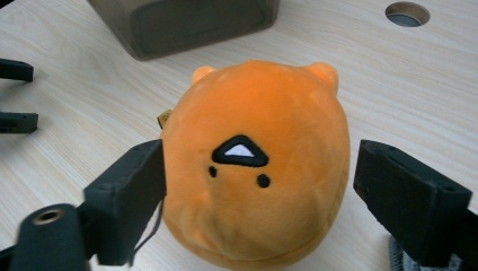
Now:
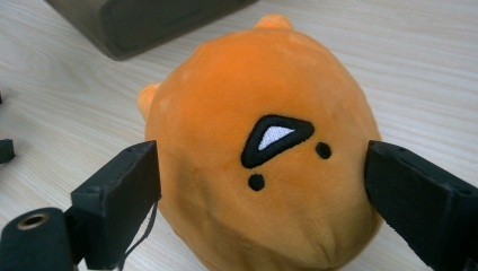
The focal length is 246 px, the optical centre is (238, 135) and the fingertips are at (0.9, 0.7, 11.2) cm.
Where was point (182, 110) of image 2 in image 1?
[187, 110]
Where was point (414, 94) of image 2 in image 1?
[386, 128]
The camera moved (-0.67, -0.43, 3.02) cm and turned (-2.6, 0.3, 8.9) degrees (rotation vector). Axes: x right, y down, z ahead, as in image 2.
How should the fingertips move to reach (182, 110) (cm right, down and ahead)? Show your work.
In image 1: (187, 110)
Lens distortion: small
Without the rotation = (187, 110) rotated by (2.6, -0.3, -8.9) degrees = (181, 107)
Shift in y = 107 − 110 = -3 px, too small to triangulate
Depth ≈ 9.8 cm
Right of the camera = (x − centre x) × depth / focal length = (182 − 238) × 9.8 / 246 = -2.2 cm
Down from the camera = (y − centre y) × depth / focal length = (110 − 135) × 9.8 / 246 = -1.0 cm
Offset = (right, down, depth) − fingertips = (-2.2, -1.0, 9.8) − (0.9, 0.7, 11.2) = (-3.1, -1.7, -1.4) cm
If I closed now, would that point be between the fingertips? no
